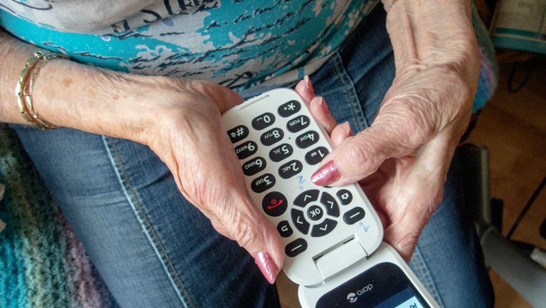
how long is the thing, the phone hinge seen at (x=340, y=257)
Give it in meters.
approx. 0.033 meters
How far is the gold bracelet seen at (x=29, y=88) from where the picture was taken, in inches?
approx. 20.9 inches
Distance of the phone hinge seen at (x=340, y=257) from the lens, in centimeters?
approx. 48.6 centimeters
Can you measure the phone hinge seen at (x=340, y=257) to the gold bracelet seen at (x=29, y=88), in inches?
approx. 10.1 inches
